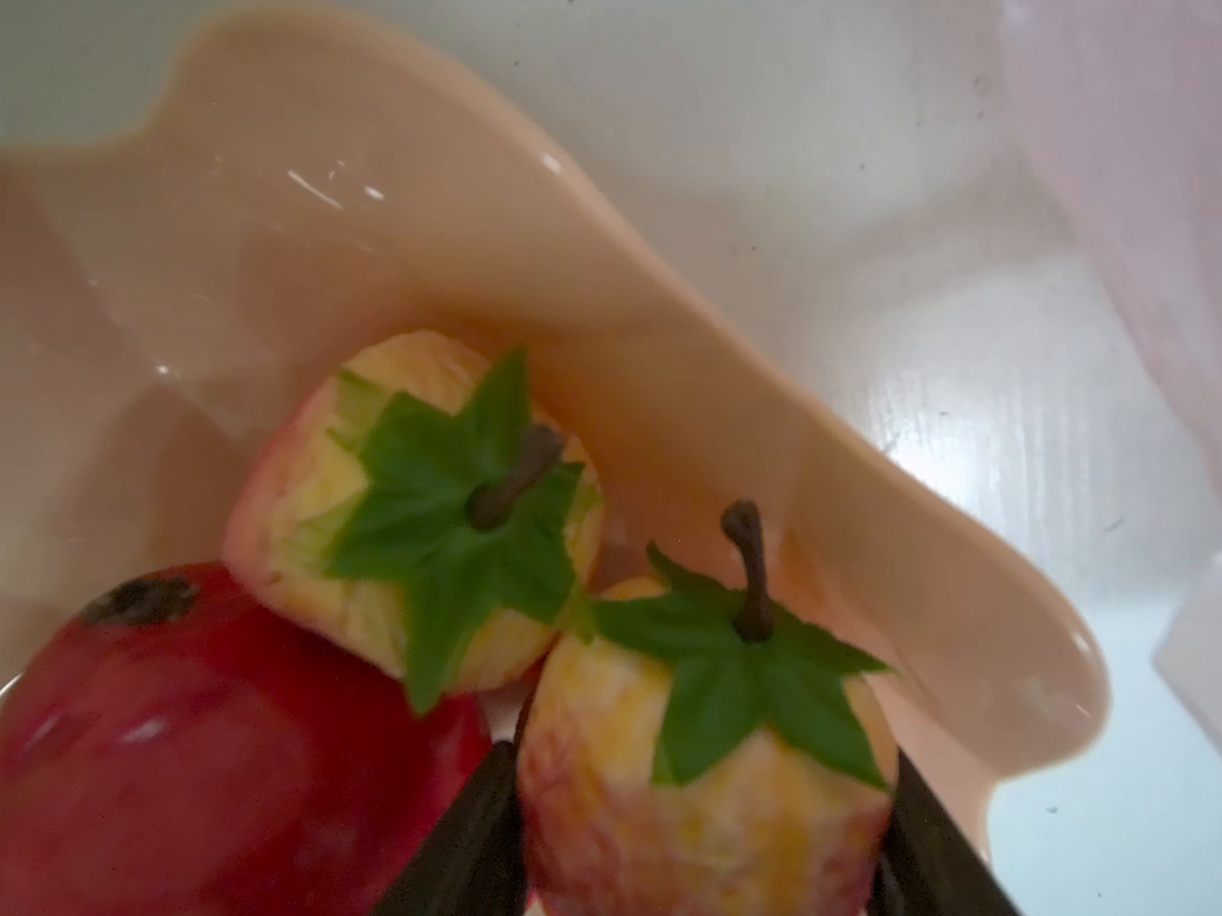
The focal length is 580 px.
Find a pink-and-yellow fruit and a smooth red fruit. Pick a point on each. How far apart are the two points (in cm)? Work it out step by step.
Pink-and-yellow fruit: pixel (714, 872), depth ≈ 6.5 cm
Smooth red fruit: pixel (210, 785), depth ≈ 8.1 cm
Offset across the image ≈ 7.0 cm
Depth offset = 8.1 − 6.5 = 1.6 cm
Total distance = √(offset across the image² + depth offset²) = √(7.0² + 1.6²) = 7.2 cm
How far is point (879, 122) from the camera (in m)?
0.106
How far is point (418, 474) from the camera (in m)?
0.083
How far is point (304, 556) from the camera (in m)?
0.080
